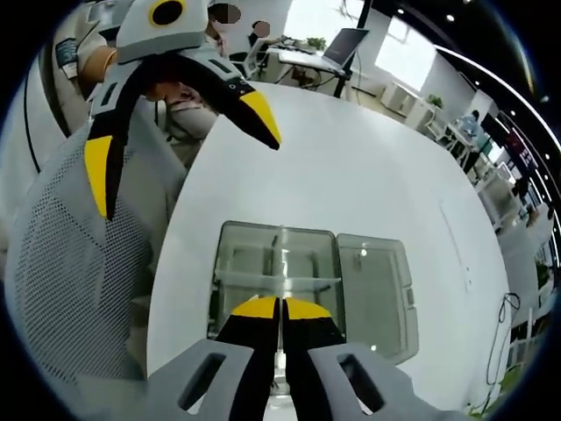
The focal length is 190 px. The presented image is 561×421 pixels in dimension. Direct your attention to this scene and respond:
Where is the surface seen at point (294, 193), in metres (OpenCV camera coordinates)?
(0.020, -0.031, 0.273)

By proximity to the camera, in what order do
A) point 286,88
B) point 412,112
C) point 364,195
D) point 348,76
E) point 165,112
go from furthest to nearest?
point 412,112
point 165,112
point 348,76
point 286,88
point 364,195

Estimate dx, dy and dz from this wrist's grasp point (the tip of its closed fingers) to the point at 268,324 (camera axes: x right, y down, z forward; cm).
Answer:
(-1.0, -1.3, -5.4)

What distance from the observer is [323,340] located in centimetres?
6.1

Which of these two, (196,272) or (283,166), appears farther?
(283,166)

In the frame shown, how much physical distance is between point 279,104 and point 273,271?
0.45 meters

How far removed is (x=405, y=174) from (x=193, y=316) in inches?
20.02

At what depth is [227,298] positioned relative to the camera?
174 mm

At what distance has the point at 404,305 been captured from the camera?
0.563 feet

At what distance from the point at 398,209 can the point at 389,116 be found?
12.760 feet

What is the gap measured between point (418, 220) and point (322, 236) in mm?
257

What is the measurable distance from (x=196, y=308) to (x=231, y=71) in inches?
8.86

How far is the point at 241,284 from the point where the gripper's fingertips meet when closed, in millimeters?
72

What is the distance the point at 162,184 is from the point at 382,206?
1.183 ft

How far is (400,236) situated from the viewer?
0.874 feet

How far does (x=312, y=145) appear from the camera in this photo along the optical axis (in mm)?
357

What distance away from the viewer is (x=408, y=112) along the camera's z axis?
301.9 centimetres

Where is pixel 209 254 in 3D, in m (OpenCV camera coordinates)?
(-0.083, 0.046, 0.198)

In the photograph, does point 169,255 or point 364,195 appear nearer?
point 169,255

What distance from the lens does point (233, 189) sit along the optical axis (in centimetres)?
25.7

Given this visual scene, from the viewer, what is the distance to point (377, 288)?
0.595ft

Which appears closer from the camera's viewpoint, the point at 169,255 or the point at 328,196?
the point at 169,255

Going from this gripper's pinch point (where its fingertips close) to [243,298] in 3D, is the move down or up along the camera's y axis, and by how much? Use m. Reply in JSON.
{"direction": "down", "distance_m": 0.027}

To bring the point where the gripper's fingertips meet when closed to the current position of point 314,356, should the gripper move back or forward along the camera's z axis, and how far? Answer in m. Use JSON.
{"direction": "back", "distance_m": 0.075}

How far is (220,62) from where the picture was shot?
0.11 m

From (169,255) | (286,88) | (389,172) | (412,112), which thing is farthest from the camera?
(412,112)

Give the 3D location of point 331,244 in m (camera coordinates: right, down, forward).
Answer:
(0.055, 0.032, 0.194)
